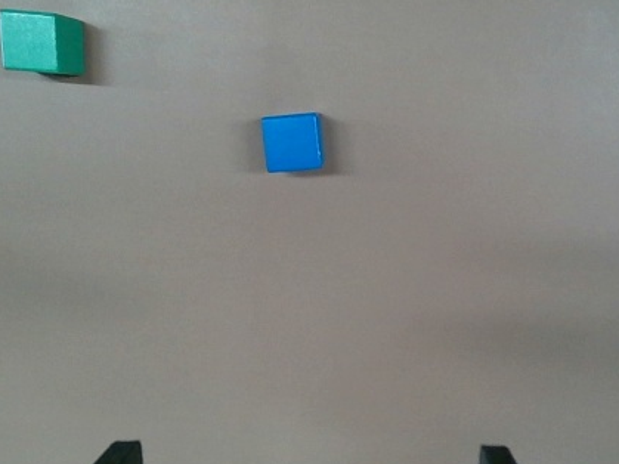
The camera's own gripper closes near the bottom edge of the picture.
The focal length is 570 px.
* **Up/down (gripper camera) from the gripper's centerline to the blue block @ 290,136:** up
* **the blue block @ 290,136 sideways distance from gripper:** left 4.3 cm
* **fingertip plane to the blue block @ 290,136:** 35.6 cm
